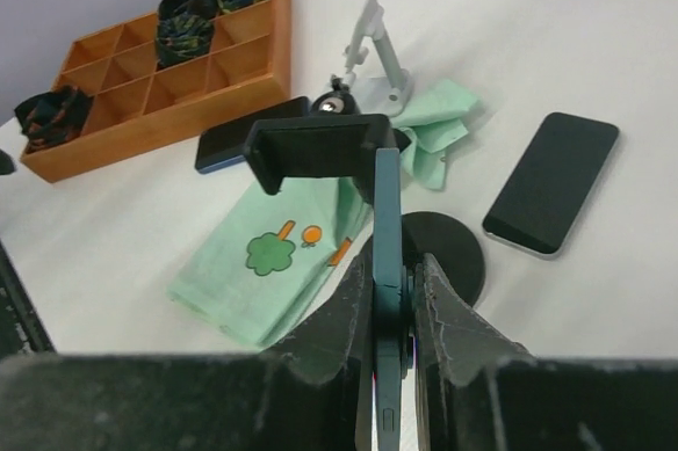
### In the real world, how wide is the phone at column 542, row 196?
It's about 6.7 centimeters across.

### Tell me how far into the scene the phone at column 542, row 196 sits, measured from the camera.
Looks like 42.9 centimeters.

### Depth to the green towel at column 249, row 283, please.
The green towel at column 249, row 283 sits about 46.0 centimeters away.

